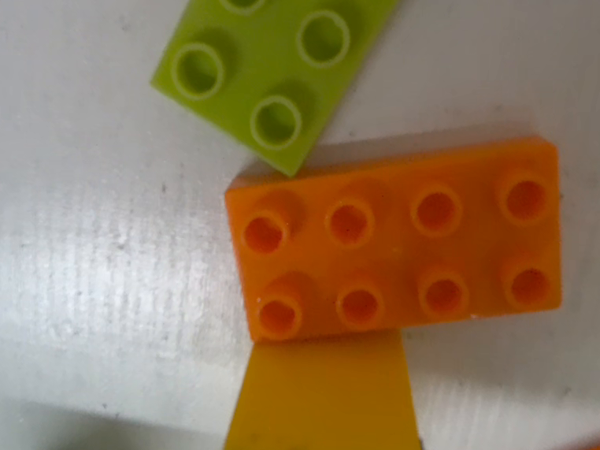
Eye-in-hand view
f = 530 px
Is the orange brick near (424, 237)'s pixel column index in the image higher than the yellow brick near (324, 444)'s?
yes

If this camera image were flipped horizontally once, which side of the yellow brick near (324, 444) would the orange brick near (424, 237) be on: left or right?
left

